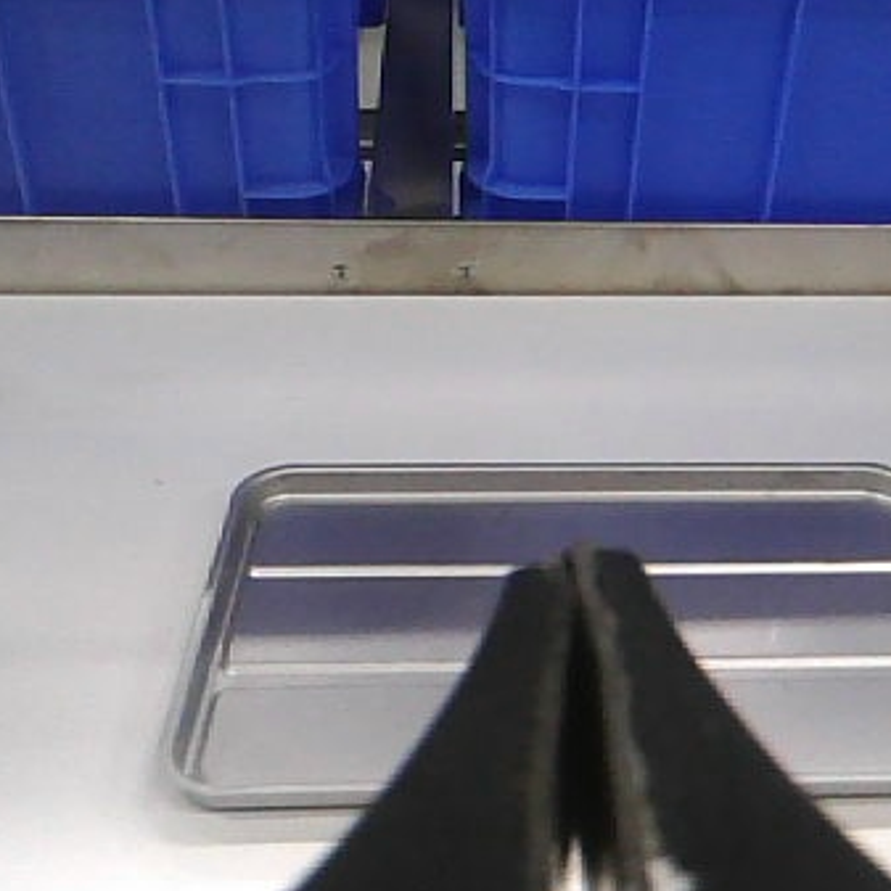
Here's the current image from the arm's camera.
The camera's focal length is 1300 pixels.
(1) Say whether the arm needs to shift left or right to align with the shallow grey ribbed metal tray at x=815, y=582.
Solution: right
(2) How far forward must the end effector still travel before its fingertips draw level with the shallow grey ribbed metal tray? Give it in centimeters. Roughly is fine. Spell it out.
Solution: twenty-six centimetres
